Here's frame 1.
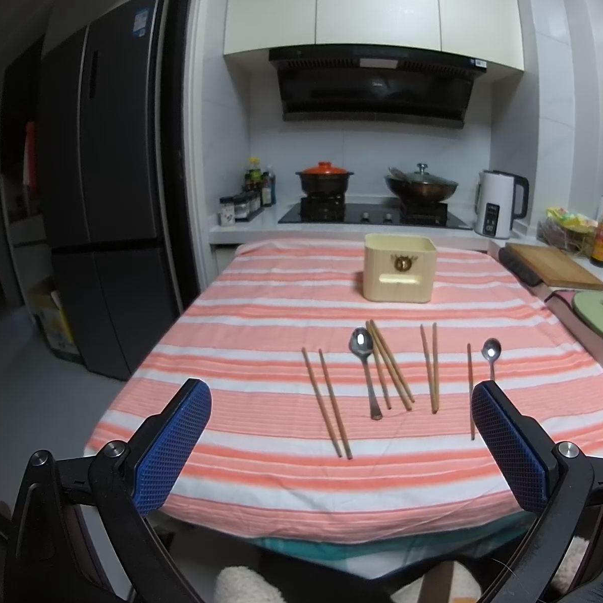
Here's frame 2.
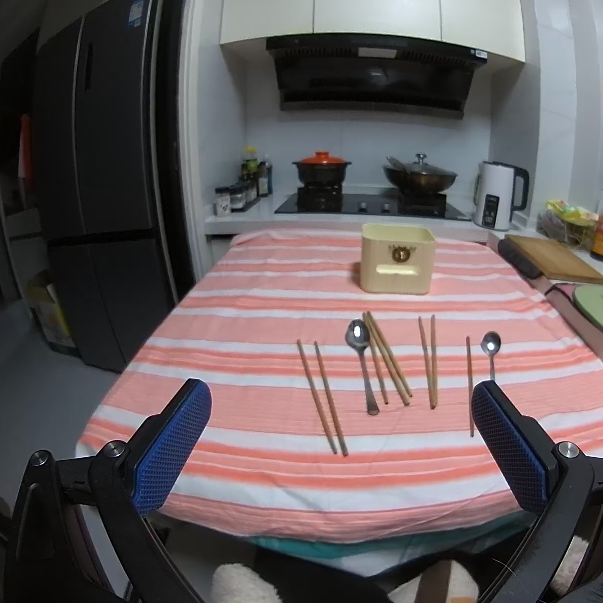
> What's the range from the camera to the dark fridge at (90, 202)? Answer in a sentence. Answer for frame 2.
The dark fridge at (90, 202) appears at a camera distance of 957 millimeters.
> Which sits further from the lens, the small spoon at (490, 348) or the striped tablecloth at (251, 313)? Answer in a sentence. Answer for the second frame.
Of the striped tablecloth at (251, 313) and the small spoon at (490, 348), the camera is farther from the striped tablecloth.
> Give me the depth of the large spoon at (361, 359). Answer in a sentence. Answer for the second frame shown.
The large spoon at (361, 359) appears at a camera distance of 493 millimeters.
